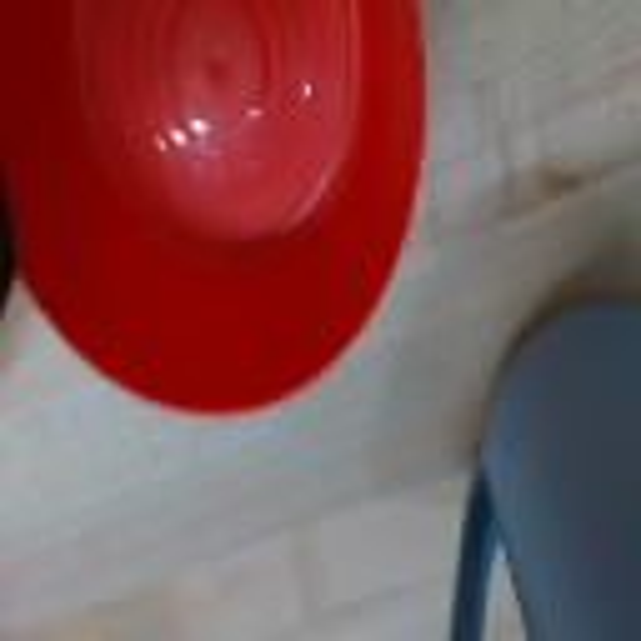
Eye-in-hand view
the depth at the bowl at (212, 187) in inches? Return JSON. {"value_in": 7.4}
How far from the bowl at (212, 187) is pixel (413, 553) in inches? Return JSON. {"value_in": 4.9}
Roughly how far is pixel (222, 523) from pixel (312, 202) in the actual scene in inches? Return JSON. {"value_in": 3.7}
how far is it pixel (348, 242) to pixel (498, 142)
Answer in inches. Return JSON. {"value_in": 2.1}
Need depth of pixel (222, 523) from the camera. Answer in inches. Return JSON. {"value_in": 8.9}
Which object, pixel (348, 242) or pixel (127, 553), has more distance to the camera? Return JSON. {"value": "pixel (127, 553)"}
Tell me how far into the scene pixel (312, 202) sits, measured from the camera. Answer in inches. Return JSON. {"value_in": 7.6}
At what distance from the camera does pixel (413, 553) appear in inches? Return JSON. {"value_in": 9.2}
